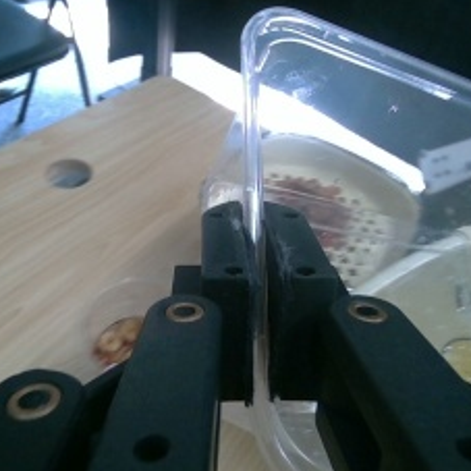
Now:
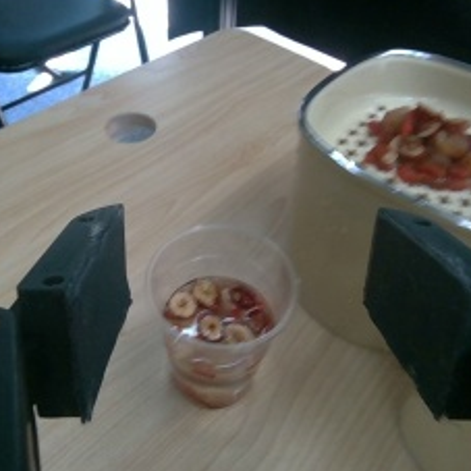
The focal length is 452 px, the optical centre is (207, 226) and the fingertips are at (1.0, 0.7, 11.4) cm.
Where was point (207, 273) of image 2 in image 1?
[131, 314]
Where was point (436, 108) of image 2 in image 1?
[315, 178]
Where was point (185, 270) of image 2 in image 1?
[114, 312]
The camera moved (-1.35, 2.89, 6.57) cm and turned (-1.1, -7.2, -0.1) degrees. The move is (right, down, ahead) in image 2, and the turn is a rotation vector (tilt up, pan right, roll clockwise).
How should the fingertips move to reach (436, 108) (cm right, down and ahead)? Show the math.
Same point in image 1: (315, 178)
Lens distortion: small
Without the rotation = (315, 178) rotated by (1.1, 7.2, 0.1) degrees = (378, 167)
Disparity in y = 167 − 108 = 59 px
Pixels from centre = 167 − 226 = -59 px
Depth = (focal length × move down − pixels from centre × move ahead) ÷ disparity = (452 × 2.89 − (-59) × 6.57) ÷ 59 = (1306.28 − (-387.63)) ÷ 59 = 1693.91 ÷ 59 = 28.7 cm
Right of the camera = (x − centre x) × depth ÷ focal length = (436 − 207) × 28.7 ÷ 452 = 14.5 cm
Down from the camera = (y − centre y) × depth ÷ focal length = (108 − 226) × 28.7 ÷ 452 = -7.5 cm
From the fingertips = (right, down, depth) − fingertips = (14.5, -7.5, 28.7) − (1.0, 0.7, 11.4) = (13.5, -8.2, 17.3) cm
If I closed now, would that point be between the fingertips? no
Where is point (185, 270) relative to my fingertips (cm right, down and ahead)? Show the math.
Same point in image 1: (114, 312)
Lens distortion: small
Without the rotation = (114, 312) rotated by (1.1, 7.2, 0.1) degrees = (172, 301)
Disparity in y = 301 − 270 = 31 px
Pixels from centre = 301 − 226 = 75 px
Depth = (focal length × move down − pixels from centre × move ahead) ÷ disparity = (452 × 2.89 − 75 × 6.57) ÷ 31 = (1306.28 − 492.75) ÷ 31 = 813.53 ÷ 31 = 26.2 cm
Right of the camera = (x − centre x) × depth ÷ focal length = (185 − 207) × 26.2 ÷ 452 = -1.3 cm
Down from the camera = (y − centre y) × depth ÷ focal length = (270 − 226) × 26.2 ÷ 452 = 2.6 cm
From the fingertips = (right, down, depth) − fingertips = (-1.3, 2.6, 26.2) − (1.0, 0.7, 11.4) = (-2.3, 1.9, 14.8) cm
If I closed now, would that point be between the fingertips? no
